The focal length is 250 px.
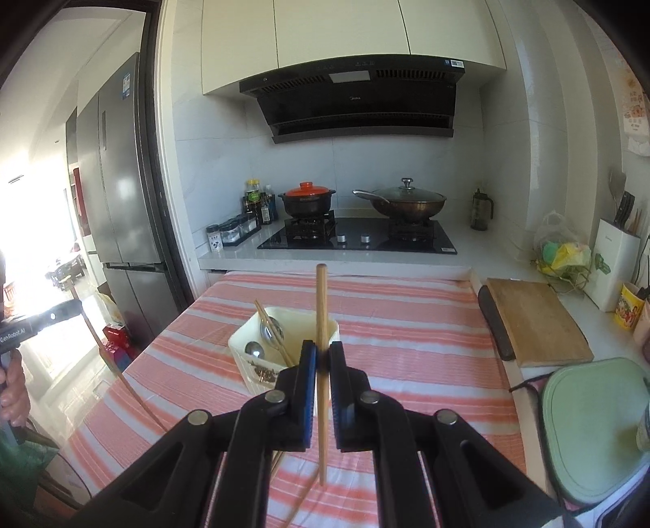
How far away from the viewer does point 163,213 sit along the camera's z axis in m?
0.81

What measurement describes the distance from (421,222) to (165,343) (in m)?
0.97

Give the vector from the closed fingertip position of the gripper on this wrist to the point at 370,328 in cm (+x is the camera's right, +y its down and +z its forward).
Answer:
(11.6, 7.5, 44.3)

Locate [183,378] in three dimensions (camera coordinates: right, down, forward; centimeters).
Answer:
(-30.2, 21.6, 45.9)

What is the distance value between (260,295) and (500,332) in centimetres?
65.7

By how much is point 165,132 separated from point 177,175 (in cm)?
18.5

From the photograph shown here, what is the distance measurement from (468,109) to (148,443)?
1648 millimetres

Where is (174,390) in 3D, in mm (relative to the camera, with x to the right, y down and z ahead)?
(-311, 235, 428)

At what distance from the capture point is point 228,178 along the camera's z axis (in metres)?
1.10

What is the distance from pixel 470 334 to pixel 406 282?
10.77 inches

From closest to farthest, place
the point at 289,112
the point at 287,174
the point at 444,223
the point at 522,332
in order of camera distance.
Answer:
the point at 522,332
the point at 289,112
the point at 444,223
the point at 287,174

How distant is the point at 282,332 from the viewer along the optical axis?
451mm

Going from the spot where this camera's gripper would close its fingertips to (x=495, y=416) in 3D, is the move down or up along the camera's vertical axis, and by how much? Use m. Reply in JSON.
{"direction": "down", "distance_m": 0.199}

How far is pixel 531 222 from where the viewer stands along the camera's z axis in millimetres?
611

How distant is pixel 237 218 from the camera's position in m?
1.09

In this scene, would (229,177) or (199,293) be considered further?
(229,177)

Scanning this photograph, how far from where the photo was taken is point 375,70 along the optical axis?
2.204ft

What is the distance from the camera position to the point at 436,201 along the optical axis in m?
0.81

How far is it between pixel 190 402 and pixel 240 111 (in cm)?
136.3

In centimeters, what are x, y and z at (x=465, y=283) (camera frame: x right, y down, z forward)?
(45.8, 0.8, 69.5)

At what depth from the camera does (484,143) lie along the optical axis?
88.9 centimetres

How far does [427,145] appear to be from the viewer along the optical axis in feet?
3.34

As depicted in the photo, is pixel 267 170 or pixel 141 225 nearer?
pixel 141 225

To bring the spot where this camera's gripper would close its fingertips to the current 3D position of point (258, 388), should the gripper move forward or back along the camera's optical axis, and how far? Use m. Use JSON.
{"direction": "forward", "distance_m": 0.272}

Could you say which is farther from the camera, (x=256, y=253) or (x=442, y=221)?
(x=442, y=221)

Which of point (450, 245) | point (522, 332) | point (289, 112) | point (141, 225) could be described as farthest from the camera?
point (289, 112)

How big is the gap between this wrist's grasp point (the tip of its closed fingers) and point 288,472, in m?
0.30
